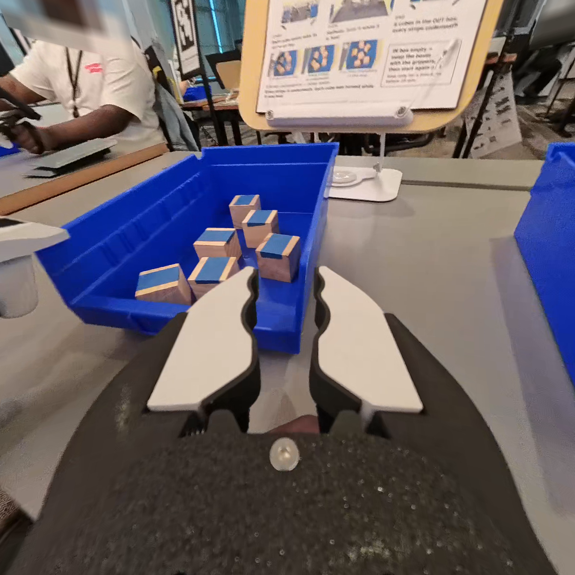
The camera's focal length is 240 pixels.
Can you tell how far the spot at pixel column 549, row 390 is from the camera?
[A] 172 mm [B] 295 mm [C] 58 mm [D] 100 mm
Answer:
A
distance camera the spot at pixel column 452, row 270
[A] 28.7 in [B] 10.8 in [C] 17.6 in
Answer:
B
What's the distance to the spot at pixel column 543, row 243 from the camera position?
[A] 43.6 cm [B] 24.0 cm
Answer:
B
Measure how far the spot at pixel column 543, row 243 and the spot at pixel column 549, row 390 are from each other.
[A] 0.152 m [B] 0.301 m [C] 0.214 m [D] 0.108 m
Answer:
A
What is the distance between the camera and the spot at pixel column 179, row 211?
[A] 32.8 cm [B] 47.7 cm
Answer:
A
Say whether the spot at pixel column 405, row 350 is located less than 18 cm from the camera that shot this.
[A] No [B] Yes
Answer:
B
